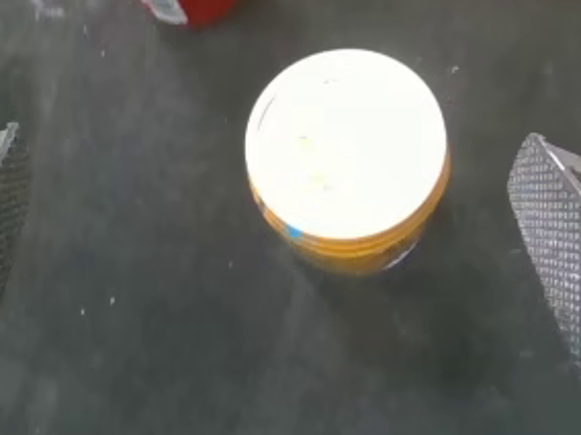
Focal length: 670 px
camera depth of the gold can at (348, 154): 7.9 inches
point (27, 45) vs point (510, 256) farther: Point (27, 45)
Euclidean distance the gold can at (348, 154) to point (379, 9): 5.1 inches
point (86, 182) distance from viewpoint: 12.0 inches
